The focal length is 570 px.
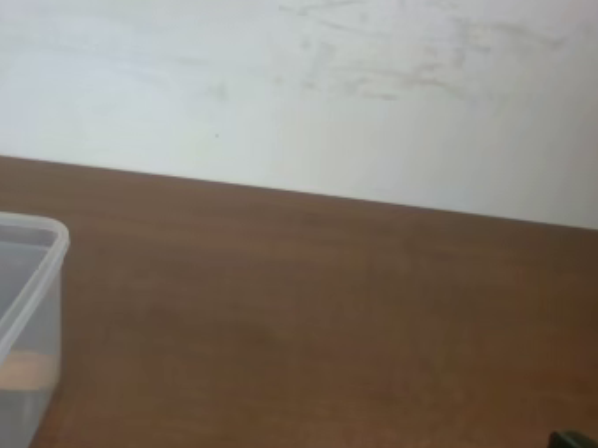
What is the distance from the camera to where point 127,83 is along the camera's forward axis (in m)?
0.58

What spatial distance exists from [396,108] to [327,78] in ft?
0.25

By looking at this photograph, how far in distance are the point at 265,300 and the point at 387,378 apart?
0.367 feet

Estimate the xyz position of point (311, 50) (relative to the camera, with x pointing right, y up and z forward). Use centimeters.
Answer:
(1.1, 17.0, 56.9)

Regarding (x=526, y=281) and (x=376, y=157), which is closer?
(x=526, y=281)

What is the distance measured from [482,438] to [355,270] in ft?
0.62

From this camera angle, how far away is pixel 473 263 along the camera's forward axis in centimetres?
53.9

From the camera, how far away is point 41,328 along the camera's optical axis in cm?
26.6

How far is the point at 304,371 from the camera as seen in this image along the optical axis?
372mm

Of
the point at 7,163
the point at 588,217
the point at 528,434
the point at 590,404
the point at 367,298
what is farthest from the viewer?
the point at 588,217

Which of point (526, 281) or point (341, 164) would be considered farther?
point (341, 164)

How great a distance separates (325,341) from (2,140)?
439 millimetres

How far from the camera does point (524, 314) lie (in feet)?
1.55

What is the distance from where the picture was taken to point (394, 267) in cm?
51.1

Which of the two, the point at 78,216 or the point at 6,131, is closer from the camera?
the point at 78,216

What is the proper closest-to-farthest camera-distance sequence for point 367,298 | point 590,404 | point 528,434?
point 528,434 < point 590,404 < point 367,298

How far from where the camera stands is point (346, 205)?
62.1cm

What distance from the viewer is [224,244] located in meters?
0.51

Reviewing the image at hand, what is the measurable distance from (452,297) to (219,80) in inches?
12.19

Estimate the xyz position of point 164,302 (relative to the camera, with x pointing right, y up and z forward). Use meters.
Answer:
(-0.100, -0.058, 0.417)

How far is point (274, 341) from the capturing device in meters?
0.40

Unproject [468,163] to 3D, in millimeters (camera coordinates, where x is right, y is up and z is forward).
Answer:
(177, 64, 619)

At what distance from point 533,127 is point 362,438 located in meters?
0.40
